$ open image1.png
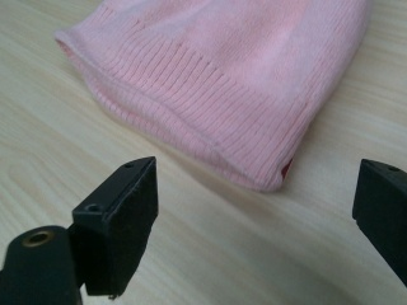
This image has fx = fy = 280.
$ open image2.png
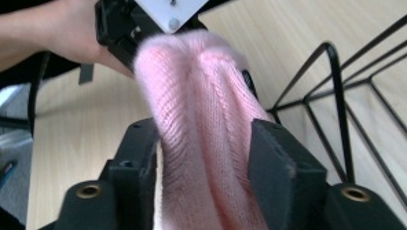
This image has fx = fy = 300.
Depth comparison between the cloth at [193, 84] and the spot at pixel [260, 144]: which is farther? the cloth at [193, 84]
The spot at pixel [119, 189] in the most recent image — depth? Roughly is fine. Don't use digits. seven centimetres
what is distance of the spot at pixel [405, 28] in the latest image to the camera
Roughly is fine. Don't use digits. thirty-three centimetres
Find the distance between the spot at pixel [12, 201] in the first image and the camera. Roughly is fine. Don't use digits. eighteen centimetres
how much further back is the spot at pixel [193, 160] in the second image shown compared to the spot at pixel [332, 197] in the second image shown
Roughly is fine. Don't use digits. three centimetres
